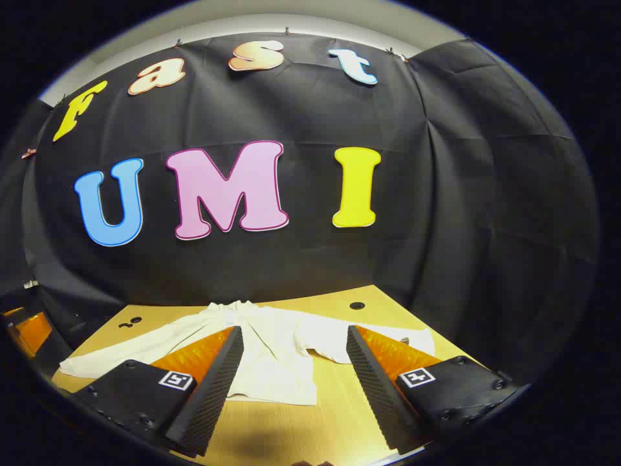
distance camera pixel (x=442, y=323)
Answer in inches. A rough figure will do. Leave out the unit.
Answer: 27
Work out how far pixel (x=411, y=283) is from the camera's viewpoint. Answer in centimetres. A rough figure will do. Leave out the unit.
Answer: 80
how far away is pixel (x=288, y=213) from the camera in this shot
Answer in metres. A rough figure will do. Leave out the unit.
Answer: 0.65
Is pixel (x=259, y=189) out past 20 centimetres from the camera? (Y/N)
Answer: Y
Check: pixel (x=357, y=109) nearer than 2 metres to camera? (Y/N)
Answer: Y
